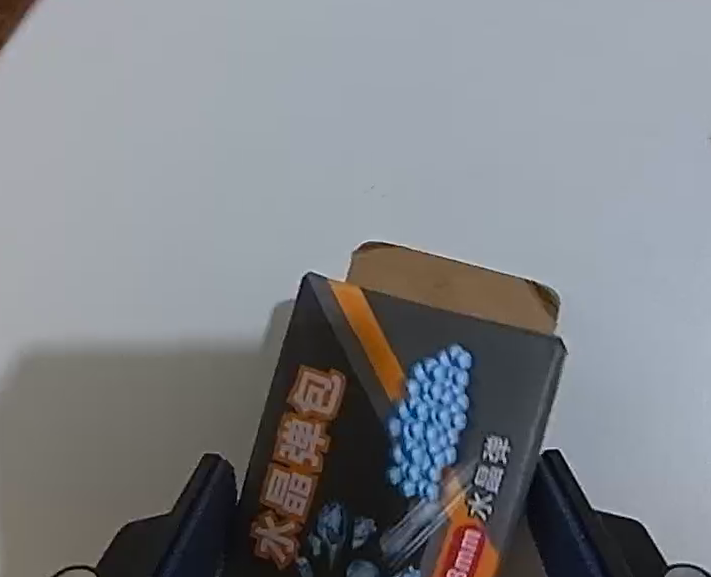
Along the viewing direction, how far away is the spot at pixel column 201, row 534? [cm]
9.7 centimetres
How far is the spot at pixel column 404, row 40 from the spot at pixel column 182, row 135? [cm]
6.5 centimetres
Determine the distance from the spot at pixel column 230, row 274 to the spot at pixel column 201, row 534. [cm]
6.8 centimetres
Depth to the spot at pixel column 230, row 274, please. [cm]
14.8 centimetres
